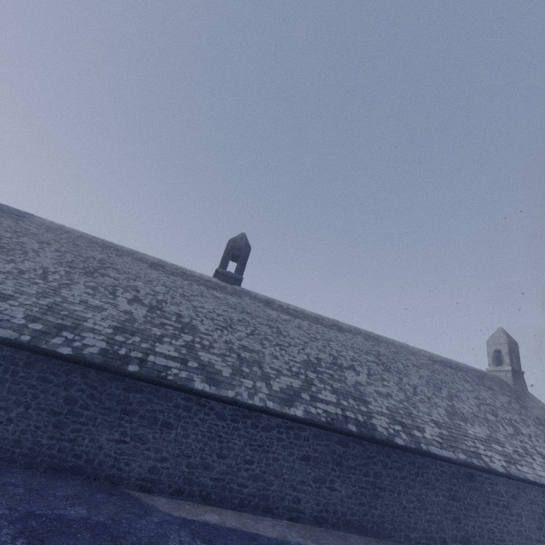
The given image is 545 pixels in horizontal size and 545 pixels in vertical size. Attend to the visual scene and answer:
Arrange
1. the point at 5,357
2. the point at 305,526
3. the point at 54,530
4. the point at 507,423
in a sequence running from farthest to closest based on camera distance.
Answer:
the point at 507,423, the point at 305,526, the point at 5,357, the point at 54,530

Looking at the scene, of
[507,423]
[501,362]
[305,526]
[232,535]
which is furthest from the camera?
[501,362]

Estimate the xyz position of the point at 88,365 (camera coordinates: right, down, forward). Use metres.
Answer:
(-5.53, 2.81, 8.21)

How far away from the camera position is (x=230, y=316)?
46.3 ft

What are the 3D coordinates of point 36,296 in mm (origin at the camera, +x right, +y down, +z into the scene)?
(-8482, 871, 9781)

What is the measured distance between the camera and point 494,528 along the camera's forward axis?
33.8ft

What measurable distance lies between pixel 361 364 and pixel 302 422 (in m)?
6.36

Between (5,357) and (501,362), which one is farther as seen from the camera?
(501,362)

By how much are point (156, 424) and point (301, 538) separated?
206 inches

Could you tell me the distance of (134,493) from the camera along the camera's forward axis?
24.7 ft

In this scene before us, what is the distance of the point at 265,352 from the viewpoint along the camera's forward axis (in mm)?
12273

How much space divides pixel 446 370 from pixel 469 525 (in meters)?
9.84

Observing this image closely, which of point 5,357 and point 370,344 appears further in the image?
point 370,344

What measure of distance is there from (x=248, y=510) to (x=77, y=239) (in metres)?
15.1

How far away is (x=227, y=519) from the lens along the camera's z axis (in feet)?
24.6

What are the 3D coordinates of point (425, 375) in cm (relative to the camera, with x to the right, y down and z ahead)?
(912, 618, 1627)

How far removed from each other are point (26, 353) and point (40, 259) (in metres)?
5.68

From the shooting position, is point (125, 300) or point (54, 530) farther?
point (125, 300)

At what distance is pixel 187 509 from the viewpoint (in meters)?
7.45

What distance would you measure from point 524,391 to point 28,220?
34.2 metres

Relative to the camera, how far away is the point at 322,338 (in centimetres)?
1582

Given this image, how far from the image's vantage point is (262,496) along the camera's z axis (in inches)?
335

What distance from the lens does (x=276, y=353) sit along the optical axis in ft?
41.1
